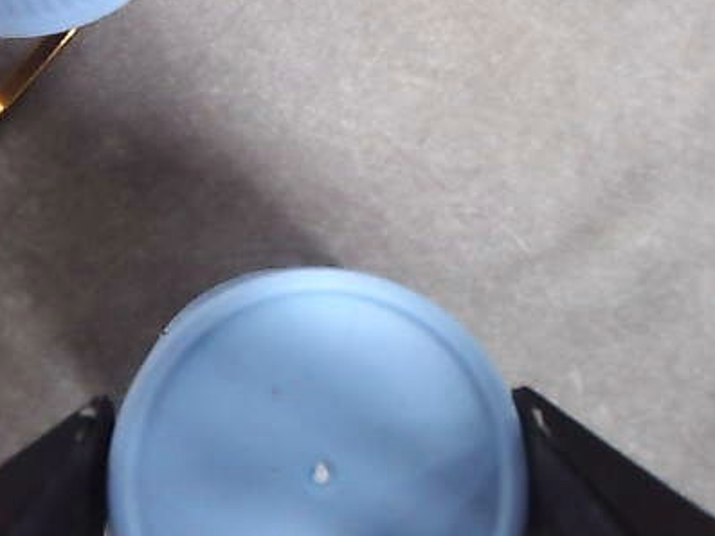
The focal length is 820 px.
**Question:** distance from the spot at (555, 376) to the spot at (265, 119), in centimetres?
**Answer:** 11.6 centimetres

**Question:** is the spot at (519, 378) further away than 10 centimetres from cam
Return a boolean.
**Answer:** true

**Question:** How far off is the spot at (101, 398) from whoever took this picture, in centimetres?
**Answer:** 12.1 centimetres

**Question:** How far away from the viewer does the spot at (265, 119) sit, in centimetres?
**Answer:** 24.6 centimetres

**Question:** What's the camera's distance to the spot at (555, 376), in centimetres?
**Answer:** 24.7 centimetres

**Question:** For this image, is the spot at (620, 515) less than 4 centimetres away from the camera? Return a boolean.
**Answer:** false

